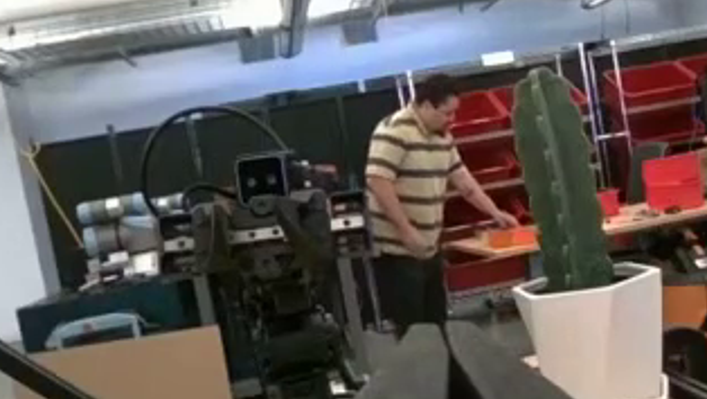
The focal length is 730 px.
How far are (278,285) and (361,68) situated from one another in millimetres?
4281

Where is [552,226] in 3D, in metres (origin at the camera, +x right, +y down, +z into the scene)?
(0.194, 0.027, 0.703)

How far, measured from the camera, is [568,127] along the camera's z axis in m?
0.72

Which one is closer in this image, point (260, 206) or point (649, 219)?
point (260, 206)

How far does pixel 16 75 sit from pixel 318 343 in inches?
177.33

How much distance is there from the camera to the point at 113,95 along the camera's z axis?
4.68 meters

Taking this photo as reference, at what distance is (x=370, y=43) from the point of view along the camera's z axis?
15.923ft

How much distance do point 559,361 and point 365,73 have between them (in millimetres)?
4264

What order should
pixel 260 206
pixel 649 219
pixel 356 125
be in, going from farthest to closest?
pixel 356 125
pixel 649 219
pixel 260 206

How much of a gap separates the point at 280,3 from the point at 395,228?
2.05 metres

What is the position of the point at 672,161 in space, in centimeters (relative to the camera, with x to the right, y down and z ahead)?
(155.5, -18.5, 351.6)

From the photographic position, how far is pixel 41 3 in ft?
13.51

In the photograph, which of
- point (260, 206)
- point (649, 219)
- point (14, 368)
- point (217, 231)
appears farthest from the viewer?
point (649, 219)

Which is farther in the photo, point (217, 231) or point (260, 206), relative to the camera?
point (260, 206)

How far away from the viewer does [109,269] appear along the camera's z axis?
2.42 meters

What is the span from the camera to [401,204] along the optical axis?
3.13 meters

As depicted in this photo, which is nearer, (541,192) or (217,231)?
(217,231)

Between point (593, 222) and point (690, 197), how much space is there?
3117mm

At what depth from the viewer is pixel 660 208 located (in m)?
3.51

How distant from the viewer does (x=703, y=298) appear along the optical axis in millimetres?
3152

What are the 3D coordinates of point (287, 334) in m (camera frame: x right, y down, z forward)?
(-0.067, 0.137, 0.733)

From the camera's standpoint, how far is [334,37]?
4838 millimetres

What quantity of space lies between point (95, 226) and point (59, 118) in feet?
8.11
